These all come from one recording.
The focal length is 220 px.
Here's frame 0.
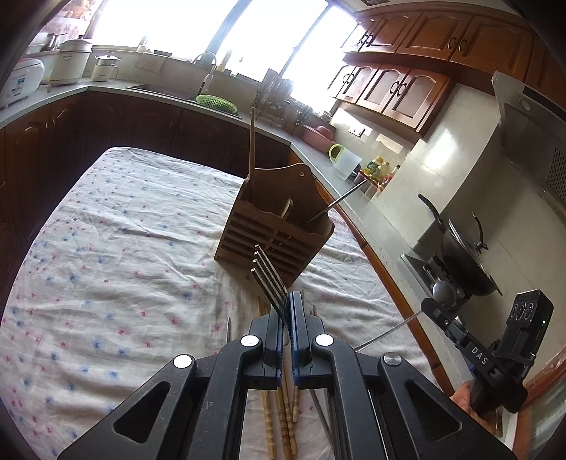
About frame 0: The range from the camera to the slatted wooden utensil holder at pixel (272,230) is 335 mm.
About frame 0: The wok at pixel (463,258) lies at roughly 557 mm from the camera.
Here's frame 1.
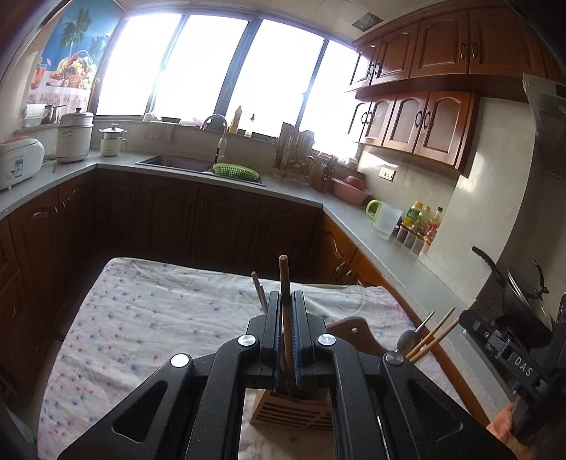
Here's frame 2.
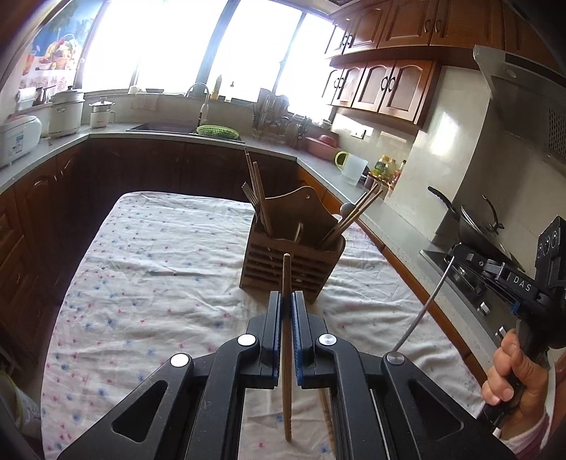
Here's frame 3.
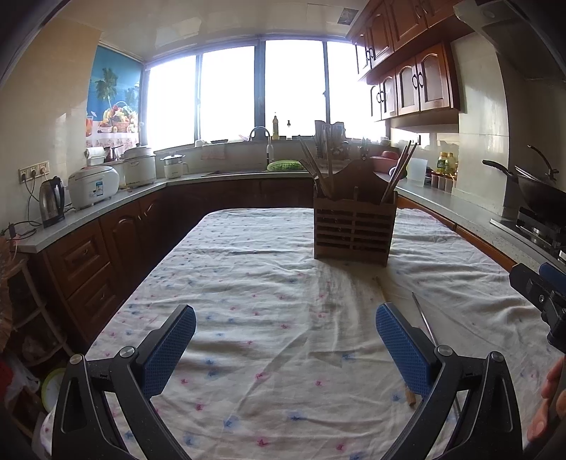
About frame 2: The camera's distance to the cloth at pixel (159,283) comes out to 338 mm.
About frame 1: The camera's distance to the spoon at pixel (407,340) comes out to 216 mm.
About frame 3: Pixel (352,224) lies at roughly 394 mm from the camera.
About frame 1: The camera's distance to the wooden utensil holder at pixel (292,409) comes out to 190 mm.
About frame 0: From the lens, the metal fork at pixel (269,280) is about 101 mm away.
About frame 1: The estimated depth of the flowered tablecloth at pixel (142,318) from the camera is 321 mm.
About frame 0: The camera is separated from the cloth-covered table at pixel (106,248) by 255 mm.
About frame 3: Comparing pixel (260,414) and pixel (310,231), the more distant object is pixel (310,231).
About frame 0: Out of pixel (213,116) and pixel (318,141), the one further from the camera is pixel (318,141).
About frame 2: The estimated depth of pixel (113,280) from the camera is 298 mm.
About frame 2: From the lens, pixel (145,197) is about 539 mm away.
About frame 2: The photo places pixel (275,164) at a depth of 1397 mm.
